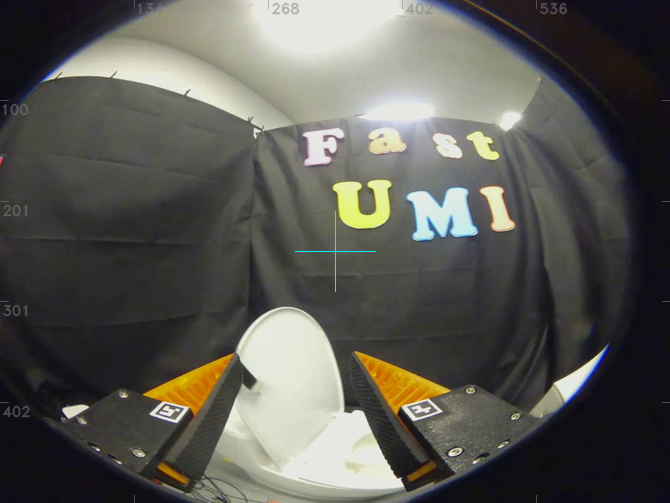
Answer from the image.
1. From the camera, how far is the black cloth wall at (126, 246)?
Roughly 22.6 in.
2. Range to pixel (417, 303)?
Roughly 42.3 in.
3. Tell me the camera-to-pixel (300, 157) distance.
Roughly 54.8 in.
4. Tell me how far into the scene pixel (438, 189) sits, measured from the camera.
Roughly 47.5 in.
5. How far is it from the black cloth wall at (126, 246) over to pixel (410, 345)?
Roughly 53.3 in.
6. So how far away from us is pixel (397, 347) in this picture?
Roughly 40.8 in.
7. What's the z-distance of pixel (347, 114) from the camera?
Roughly 117.8 in.
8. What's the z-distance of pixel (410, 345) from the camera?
Roughly 40.4 in.
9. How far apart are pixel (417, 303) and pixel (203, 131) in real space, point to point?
Roughly 63.2 in.
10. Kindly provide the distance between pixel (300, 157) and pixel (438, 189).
Roughly 35.6 in.
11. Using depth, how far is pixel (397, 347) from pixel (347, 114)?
Roughly 141.3 in.
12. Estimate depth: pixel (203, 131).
Roughly 39.3 in.
